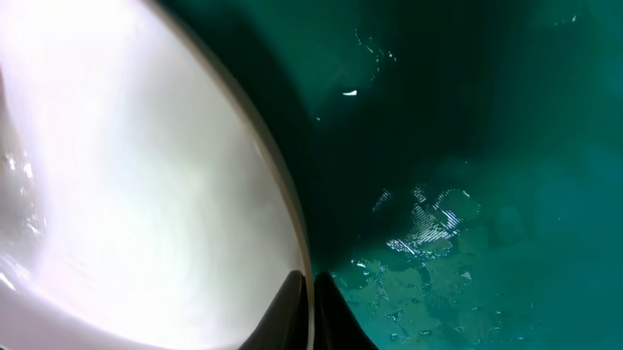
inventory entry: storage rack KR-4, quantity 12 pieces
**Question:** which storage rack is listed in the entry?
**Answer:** rack KR-4

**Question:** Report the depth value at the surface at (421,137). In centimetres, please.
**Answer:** Approx. 7.5 cm.

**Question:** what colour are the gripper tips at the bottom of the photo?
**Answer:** the gripper tips are black.

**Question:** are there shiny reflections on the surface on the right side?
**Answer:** yes, there are several shiny glints on it.

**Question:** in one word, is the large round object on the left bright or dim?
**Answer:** bright

